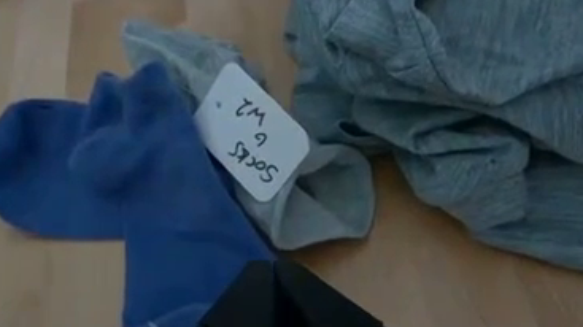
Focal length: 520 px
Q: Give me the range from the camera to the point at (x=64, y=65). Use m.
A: around 0.335 m
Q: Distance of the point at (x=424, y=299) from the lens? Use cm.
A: around 22.5 cm
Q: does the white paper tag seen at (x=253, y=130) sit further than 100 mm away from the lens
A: yes
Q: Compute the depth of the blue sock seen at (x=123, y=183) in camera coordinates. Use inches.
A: around 9.6 in
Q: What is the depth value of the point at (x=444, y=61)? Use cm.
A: around 17.7 cm
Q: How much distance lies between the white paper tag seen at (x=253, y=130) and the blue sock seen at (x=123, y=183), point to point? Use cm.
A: around 8.1 cm
